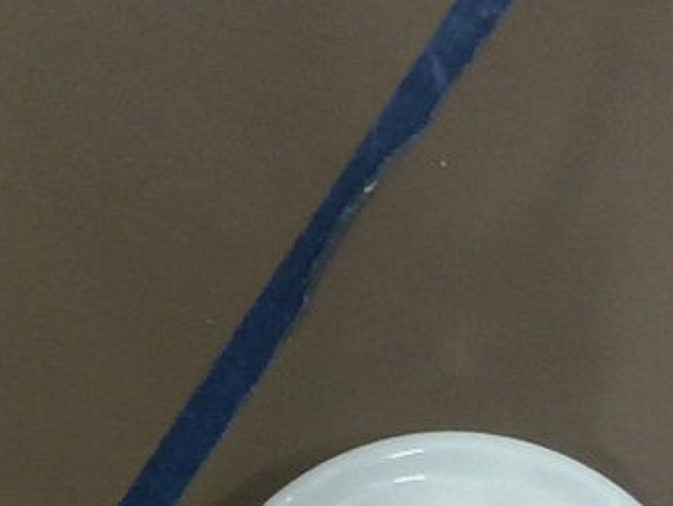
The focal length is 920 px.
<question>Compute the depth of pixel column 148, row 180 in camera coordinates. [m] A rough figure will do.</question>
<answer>About 0.19 m.</answer>
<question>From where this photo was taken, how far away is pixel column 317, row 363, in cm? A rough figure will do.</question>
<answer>About 18 cm.</answer>
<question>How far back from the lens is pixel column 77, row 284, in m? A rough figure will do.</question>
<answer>About 0.19 m.</answer>
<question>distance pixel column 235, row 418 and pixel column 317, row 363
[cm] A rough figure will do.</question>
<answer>About 2 cm.</answer>
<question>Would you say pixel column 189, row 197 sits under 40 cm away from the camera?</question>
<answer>Yep.</answer>
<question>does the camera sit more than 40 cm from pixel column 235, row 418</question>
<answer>Nope.</answer>
